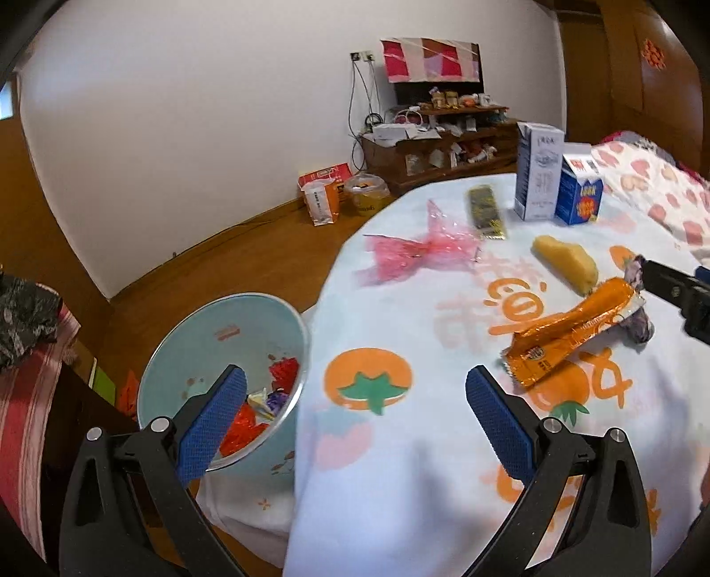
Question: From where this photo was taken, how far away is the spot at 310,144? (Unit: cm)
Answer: 171 cm.

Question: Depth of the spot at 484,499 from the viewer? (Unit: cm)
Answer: I'd say 11 cm.

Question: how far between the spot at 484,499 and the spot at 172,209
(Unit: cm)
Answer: It comes to 208 cm.

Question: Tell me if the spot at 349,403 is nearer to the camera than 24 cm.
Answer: yes

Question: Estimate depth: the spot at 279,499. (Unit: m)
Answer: About 0.31 m from the camera.

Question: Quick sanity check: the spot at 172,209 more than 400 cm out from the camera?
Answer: no

